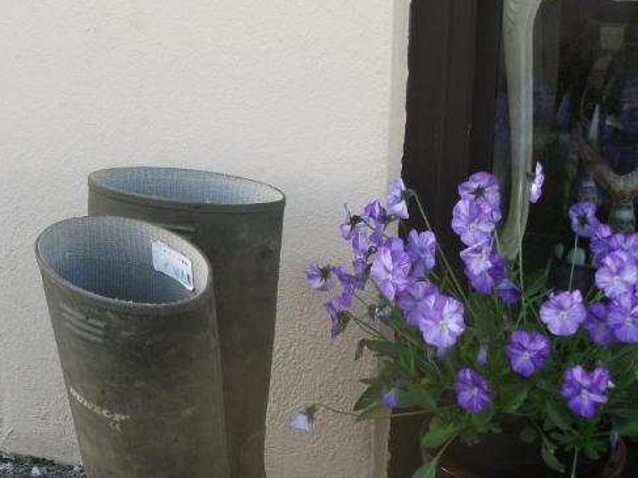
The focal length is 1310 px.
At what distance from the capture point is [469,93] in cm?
231

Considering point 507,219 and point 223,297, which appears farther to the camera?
point 507,219

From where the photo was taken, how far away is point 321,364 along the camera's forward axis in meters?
2.47

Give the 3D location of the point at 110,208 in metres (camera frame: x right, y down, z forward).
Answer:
(-0.35, -0.05, 2.21)

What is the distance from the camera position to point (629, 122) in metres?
2.54

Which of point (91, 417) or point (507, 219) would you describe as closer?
point (91, 417)

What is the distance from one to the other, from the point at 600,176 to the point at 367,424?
66cm

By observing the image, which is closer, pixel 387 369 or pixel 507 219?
pixel 387 369

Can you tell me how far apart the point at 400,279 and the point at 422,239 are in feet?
0.34

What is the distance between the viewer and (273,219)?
2173mm

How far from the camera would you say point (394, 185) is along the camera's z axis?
2065mm

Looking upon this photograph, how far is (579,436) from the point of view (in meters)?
1.99

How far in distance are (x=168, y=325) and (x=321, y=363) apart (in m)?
0.67

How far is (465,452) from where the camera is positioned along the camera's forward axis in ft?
6.94

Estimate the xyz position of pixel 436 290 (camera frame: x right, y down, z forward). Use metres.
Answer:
(0.18, 0.08, 1.98)

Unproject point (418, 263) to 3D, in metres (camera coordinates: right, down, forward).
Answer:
(0.15, 0.04, 2.01)

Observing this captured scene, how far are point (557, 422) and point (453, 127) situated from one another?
620mm

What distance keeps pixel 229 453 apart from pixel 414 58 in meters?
0.75

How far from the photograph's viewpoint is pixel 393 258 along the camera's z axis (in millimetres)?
1962

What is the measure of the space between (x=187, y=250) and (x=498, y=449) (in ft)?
1.93

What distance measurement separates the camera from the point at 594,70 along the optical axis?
2.49 metres
